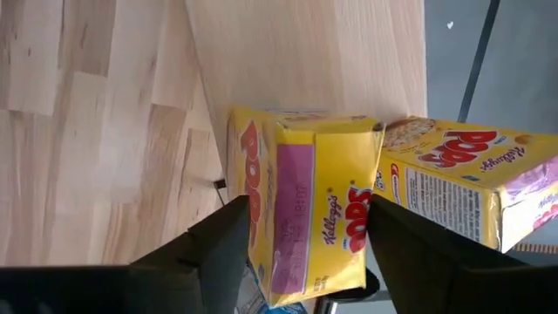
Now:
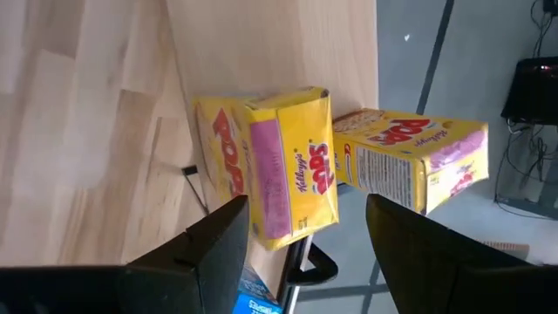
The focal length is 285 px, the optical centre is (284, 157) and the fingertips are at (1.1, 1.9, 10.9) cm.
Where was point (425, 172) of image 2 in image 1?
[501, 205]
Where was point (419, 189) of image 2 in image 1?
[492, 225]
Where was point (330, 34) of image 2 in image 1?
[370, 34]
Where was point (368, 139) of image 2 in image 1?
[419, 157]
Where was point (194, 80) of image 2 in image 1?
[220, 93]
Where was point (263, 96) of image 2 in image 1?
[302, 114]
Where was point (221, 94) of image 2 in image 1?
[254, 105]
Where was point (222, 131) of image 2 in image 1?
[249, 146]
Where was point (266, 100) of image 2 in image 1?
[305, 121]
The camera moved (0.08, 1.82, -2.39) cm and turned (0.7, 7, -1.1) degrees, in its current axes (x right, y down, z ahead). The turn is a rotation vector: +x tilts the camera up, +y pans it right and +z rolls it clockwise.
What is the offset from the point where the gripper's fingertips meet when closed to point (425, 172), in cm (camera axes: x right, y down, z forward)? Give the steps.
In image 1: (501, 205)
Lens distortion: small
With the camera's turn undone = (501, 205) rotated by (-0.7, -7, 1.1) degrees = (450, 208)
Shift in y = 208 - 172 = 36 px
Pixels from centre = 208 - 157 = 51 px
Depth = (focal length * move down - pixels from centre * move ahead) / shift = (285 * 1.82 - 51 * (-2.39)) / 36 = (518.7 - (-121.89)) / 36 = 640.59 / 36 = 17.8 cm
Right of the camera = (x - centre x) * depth / focal length = (425 - 284) * 17.8 / 285 = 8.8 cm
Down from the camera = (y - centre y) * depth / focal length = (172 - 157) * 17.8 / 285 = 0.9 cm
Offset = (right, down, depth) - fingertips = (8.8, 0.9, 17.8) - (1.1, 1.9, 10.9) = (7.7, -1.0, 6.9) cm
If I closed now, would that point be between the fingertips? no
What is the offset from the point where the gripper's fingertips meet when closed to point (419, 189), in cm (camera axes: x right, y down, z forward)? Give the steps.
In image 1: (492, 225)
Lens distortion: small
With the camera's turn undone = (492, 225) rotated by (-0.7, -7, 1.1) degrees = (442, 227)
Shift in y = 227 - 189 = 38 px
Pixels from centre = 227 - 157 = 70 px
Depth = (focal length * move down - pixels from centre * move ahead) / shift = (285 * 1.82 - 70 * (-2.39)) / 38 = (518.7 - (-167.3)) / 38 = 686 / 38 = 18.1 cm
Right of the camera = (x - centre x) * depth / focal length = (419 - 284) * 18.1 / 285 = 8.6 cm
Down from the camera = (y - centre y) * depth / focal length = (189 - 157) * 18.1 / 285 = 2.0 cm
Offset = (right, down, depth) - fingertips = (8.6, 2.0, 18.1) - (1.1, 1.9, 10.9) = (7.5, 0.1, 7.2) cm
If I closed now, would that point be between the fingertips? no
